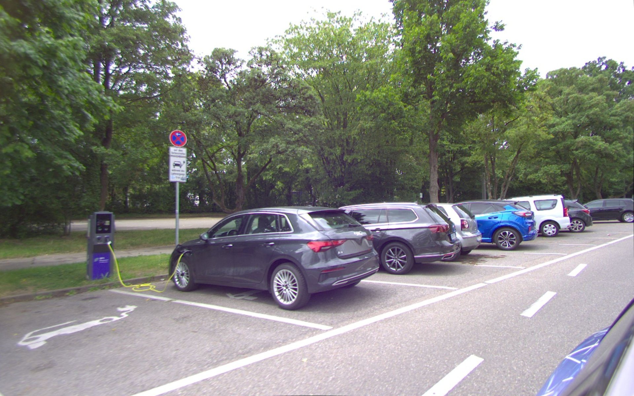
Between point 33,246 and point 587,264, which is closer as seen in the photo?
point 587,264

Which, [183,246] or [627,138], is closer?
[183,246]

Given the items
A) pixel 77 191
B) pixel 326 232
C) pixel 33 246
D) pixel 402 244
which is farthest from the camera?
pixel 77 191

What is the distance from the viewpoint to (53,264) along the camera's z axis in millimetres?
7938

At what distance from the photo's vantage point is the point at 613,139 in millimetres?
26483

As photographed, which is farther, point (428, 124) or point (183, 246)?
point (428, 124)

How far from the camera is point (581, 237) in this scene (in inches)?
465

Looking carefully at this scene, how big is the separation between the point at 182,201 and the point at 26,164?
2828 centimetres

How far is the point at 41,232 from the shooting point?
13422 millimetres

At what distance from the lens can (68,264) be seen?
794 cm

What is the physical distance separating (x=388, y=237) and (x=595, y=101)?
26.8m

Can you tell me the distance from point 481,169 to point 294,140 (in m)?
17.7

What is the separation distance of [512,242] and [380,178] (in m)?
11.7

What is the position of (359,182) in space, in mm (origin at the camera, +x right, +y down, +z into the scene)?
(2947, -691, 20893)

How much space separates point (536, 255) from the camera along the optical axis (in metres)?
8.20

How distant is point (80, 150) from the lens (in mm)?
13983

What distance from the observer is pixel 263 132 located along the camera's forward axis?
585 inches

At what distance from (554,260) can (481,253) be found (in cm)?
176

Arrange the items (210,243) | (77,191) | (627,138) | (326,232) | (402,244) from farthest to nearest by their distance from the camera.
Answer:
1. (627,138)
2. (77,191)
3. (402,244)
4. (210,243)
5. (326,232)

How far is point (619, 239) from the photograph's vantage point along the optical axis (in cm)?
1079

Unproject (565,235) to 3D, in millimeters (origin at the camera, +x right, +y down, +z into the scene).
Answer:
(9881, 1540, 12810)

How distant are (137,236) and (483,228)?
1341cm

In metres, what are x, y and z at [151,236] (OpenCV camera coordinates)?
(-6.78, 1.72, 13.78)
